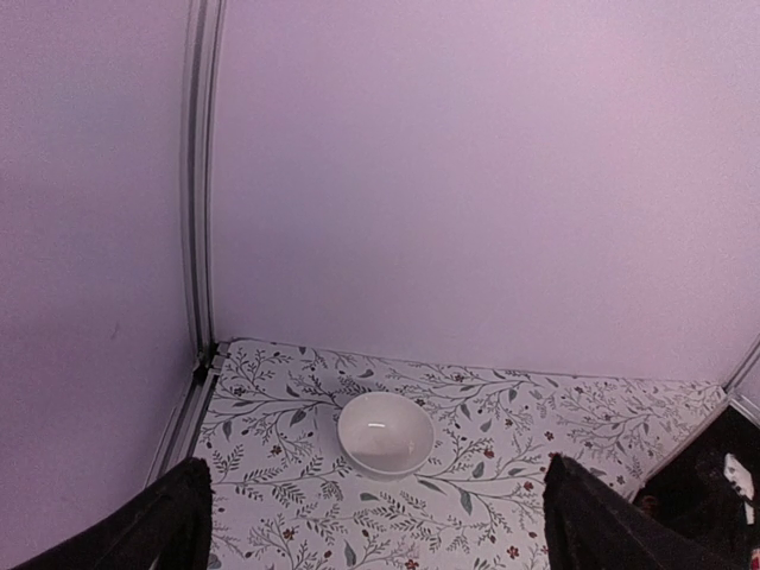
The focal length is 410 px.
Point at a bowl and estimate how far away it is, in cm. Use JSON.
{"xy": [386, 434], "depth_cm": 48.6}
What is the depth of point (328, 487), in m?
0.436
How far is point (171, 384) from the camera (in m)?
0.506
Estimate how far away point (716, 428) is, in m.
0.351
